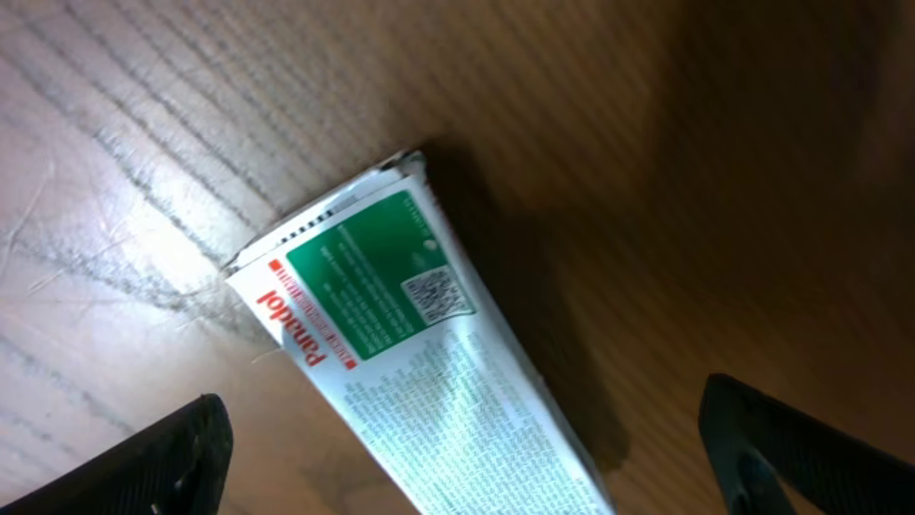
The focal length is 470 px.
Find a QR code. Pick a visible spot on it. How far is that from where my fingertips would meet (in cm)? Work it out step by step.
Where the fingertips would meet: at (452, 426), depth ≈ 9.5 cm
QR code: at (433, 288), depth ≈ 11.0 cm
Forward = object depth - fingertip depth = 11.0 - 9.5 = 1.5 cm
Right of the fingertips ≈ -0.4 cm
Down from the fingertips ≈ -2.7 cm
Distance = √(forward² + right² + down²) = √(1.5² + (-0.4)² + (-2.7)²) = 3.1 cm
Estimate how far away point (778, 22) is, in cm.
11.7
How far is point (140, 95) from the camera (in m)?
0.11
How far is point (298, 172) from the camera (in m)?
0.12
